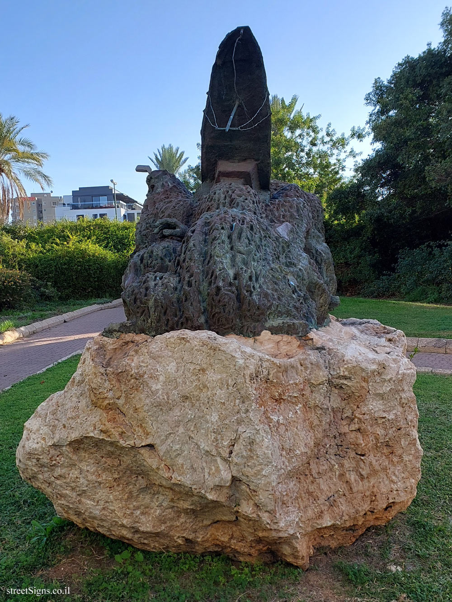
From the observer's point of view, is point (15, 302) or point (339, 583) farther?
point (15, 302)

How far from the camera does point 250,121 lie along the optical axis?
3.07 meters

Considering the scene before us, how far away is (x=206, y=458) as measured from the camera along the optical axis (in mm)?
1762

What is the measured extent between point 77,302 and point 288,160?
8983 mm

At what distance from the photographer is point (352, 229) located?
14.7m

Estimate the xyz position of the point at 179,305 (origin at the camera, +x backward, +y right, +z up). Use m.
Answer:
(-2.19, -0.24, -0.02)

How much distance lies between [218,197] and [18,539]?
7.34ft

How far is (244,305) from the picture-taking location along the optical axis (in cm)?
215

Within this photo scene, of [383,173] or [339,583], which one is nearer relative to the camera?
[339,583]

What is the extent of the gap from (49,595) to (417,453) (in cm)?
182

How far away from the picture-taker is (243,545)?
197 cm

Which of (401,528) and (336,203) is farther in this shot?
(336,203)

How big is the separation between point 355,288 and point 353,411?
13412 millimetres

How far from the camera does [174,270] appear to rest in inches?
94.2

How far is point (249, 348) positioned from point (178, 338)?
0.33 m

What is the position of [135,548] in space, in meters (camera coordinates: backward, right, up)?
(-2.12, -0.45, -1.23)

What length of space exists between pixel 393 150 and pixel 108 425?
12.5 m

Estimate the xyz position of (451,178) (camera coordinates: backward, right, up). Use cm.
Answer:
(-1069, 564, 307)

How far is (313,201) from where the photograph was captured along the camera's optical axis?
10.7ft

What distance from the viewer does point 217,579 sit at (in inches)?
75.9

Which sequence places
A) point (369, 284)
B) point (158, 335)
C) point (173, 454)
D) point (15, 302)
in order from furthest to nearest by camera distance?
point (369, 284) → point (15, 302) → point (158, 335) → point (173, 454)

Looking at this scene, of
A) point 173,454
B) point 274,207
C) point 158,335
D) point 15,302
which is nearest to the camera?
point 173,454

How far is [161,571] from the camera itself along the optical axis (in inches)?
77.9
